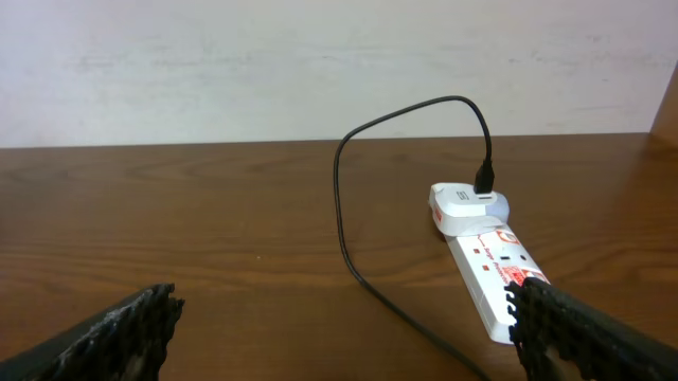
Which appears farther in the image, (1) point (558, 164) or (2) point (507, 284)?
(1) point (558, 164)

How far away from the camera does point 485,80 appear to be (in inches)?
22.22

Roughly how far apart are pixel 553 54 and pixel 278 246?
1.718 ft

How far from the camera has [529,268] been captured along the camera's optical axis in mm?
287

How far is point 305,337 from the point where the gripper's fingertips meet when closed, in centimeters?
19.8

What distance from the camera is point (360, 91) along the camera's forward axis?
574 millimetres

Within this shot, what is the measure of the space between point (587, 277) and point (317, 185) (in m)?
0.318

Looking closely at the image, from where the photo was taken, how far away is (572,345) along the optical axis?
2.73 inches

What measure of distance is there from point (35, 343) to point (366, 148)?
463mm

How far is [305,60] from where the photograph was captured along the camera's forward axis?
551 millimetres

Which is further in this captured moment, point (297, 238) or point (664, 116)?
point (664, 116)

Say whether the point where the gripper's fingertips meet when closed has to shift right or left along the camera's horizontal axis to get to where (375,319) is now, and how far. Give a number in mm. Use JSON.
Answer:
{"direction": "right", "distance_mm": 33}

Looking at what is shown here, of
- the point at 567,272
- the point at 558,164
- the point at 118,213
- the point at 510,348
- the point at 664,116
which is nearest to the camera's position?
the point at 510,348

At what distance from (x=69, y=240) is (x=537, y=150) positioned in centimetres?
66.2

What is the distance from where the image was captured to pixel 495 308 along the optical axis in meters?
0.257

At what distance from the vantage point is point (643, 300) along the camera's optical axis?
0.951 feet

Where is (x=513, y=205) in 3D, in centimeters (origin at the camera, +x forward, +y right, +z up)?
(41.9, 21.7, -2.1)

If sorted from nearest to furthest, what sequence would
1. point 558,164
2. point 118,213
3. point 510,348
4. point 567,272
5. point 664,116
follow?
point 510,348 → point 567,272 → point 118,213 → point 558,164 → point 664,116

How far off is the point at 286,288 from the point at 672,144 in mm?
651

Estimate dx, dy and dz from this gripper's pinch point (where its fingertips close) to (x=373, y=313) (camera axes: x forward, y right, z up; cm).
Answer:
(19.5, 3.2, -7.1)

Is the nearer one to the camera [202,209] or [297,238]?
[297,238]

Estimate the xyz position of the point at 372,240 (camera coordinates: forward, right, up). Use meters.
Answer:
(0.372, 0.039, -0.056)

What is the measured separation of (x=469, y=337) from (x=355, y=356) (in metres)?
0.091

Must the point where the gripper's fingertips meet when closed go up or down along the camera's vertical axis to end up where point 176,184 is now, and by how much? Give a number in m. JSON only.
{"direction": "up", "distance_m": 0.041}

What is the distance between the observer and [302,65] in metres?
0.555

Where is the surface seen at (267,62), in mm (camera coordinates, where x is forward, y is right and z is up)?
(553, -110, 203)

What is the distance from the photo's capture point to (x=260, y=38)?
1.757 ft
